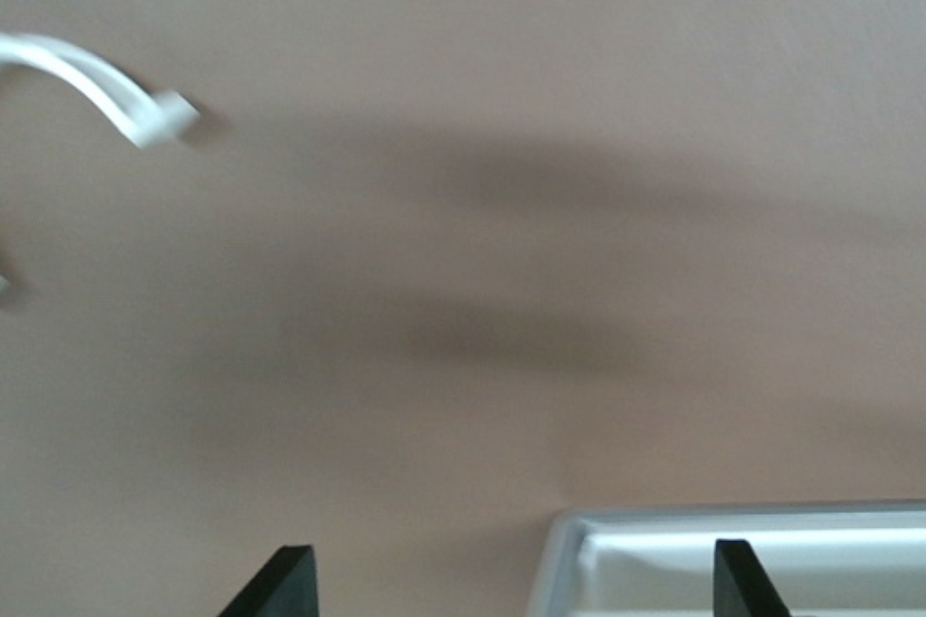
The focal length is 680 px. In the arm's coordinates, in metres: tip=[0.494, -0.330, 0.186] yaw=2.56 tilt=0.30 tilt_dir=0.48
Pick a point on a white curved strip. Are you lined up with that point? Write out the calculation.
White curved strip: at (148, 119)
Where the gripper would land: (596, 294)
Gap right in the picture ~ -0.225 m
Gap up in the picture ~ 0.090 m
Picture right, in the arm's axes = (cos(yaw), sin(yaw)) = (cos(2.56), sin(2.56)) = (-0.836, 0.549)
Picture up, in the arm's axes = (-sin(yaw), cos(yaw)) = (-0.549, -0.836)
Move = gap right * picture right + gap up * picture up = -0.225 * (-0.836, 0.549) + 0.090 * (-0.549, -0.836) = (0.139, -0.199) m
Goal = tip + move = (0.494, -0.330) + (0.139, -0.199) = (0.633, -0.529) m
Distance to move = sqrt(0.139**2 + (-0.199)**2) = 0.243 m
Lined up (within 0.02 m)? 0.243 >= 0.02, so no
